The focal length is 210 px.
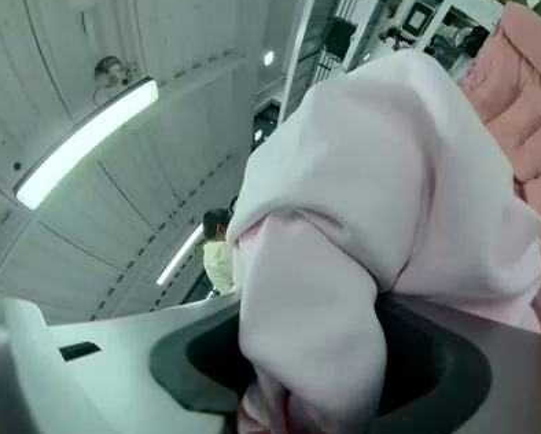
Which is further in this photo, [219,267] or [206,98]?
[206,98]

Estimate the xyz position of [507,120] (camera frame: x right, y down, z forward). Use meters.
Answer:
(0.835, -0.340, 0.386)

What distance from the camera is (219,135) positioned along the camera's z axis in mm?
2982

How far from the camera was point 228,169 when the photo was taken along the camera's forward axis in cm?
378.2

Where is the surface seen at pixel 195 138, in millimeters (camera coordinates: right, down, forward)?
(-985, -977, 2559)

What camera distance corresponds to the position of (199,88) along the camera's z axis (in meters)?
2.06

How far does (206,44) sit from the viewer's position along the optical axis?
1694mm

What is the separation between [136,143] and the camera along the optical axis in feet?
5.95

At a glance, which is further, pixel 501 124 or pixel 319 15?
pixel 319 15

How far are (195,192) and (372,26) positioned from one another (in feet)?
10.30

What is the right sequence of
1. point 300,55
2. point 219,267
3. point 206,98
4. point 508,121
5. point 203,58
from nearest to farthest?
point 508,121, point 219,267, point 300,55, point 203,58, point 206,98

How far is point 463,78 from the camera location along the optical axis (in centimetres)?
46.3

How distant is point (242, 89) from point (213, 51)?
0.76 m

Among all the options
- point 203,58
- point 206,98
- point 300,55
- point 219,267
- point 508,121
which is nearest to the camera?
point 508,121

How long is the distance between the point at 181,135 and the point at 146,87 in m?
1.14

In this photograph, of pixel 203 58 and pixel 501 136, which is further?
pixel 203 58

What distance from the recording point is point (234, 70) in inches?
90.87

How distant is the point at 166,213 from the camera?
2.91 m

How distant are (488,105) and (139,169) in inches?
105.95

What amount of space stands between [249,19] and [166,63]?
103.0cm

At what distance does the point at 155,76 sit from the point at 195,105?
2.241 ft

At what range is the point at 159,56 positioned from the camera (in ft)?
4.64

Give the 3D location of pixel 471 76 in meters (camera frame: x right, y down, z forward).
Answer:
(0.717, -0.521, 0.425)
